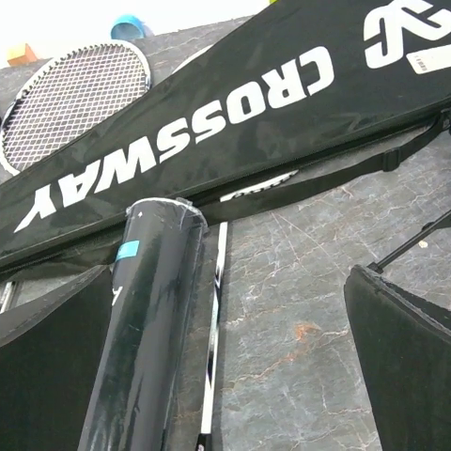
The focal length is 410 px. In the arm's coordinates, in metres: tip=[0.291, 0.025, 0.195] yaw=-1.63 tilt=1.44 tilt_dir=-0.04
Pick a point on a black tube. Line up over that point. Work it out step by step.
Black tube: pixel (158, 262)
Going straight down, the gripper lands at: (274, 377)
Error right in the image ≈ -0.079 m
Error up in the image ≈ 0.074 m
Image right, in the arm's axes = (cos(yaw), sin(yaw)) = (cos(-1.63), sin(-1.63)) = (-0.059, -0.998)
Image up, in the arm's axes = (-sin(yaw), cos(yaw)) = (0.998, -0.059)
Move = error right × image right + error up × image up = -0.079 × (-0.059, -0.998) + 0.074 × (0.998, -0.059) = (0.079, 0.074) m
Target = tip + move = (0.291, 0.025) + (0.079, 0.074) = (0.370, 0.099) m
Length of the move = √(0.079² + 0.074²) = 0.108 m
Lined up to begin with (within 0.02 m)? 0.108 ≥ 0.02, so no
